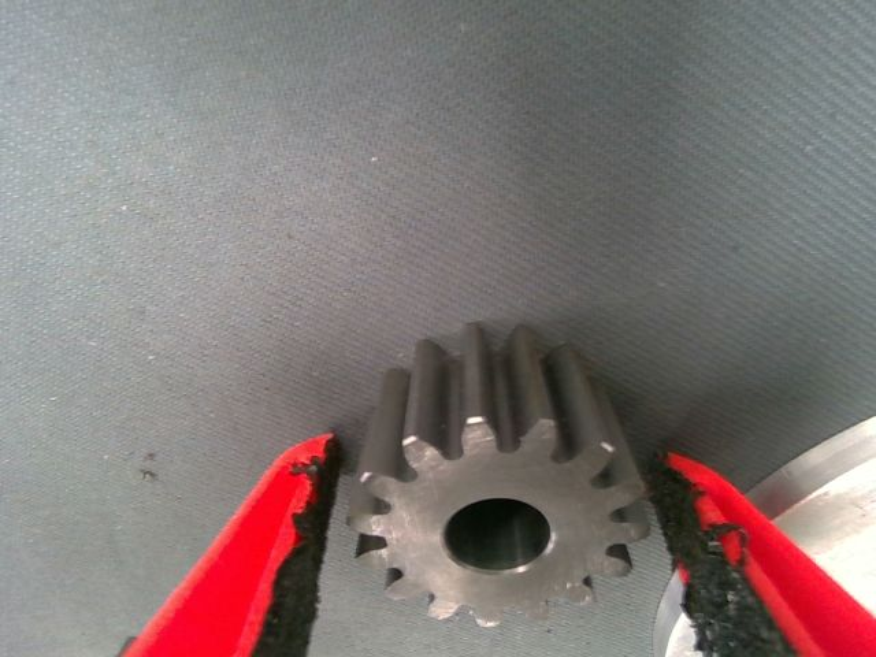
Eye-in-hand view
Query: 100 millimetres of clearance, enough for the larger gear? (yes/no)
Result: yes
Query: Along the viewing direction, how far away is the larger gear (millimetres)? A rough figure will do.
Result: Close to 73 millimetres.
